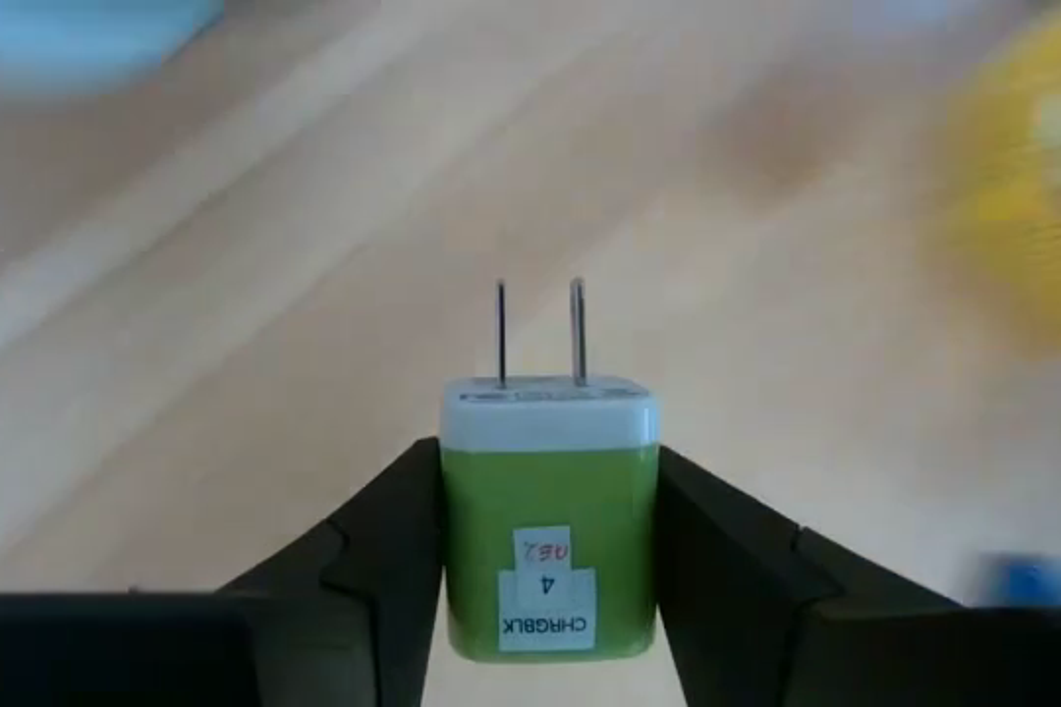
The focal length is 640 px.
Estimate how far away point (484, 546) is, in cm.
8.9
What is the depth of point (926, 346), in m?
0.263
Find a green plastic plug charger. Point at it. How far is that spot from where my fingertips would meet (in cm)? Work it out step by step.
Where the fingertips would meet: at (540, 471), depth ≈ 11.0 cm
Green plastic plug charger: at (551, 513), depth ≈ 8.9 cm
Ahead = object depth − fingertip depth = 8.9 − 11.0 = -2.1 cm
Right of the fingertips ≈ 0.0 cm
Down from the fingertips ≈ 0.2 cm
Straight-line distance = √(ahead² + right² + down²) = √((-2.1)² + 0.0² + 0.2²) = 2.1 cm
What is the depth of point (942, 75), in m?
0.283
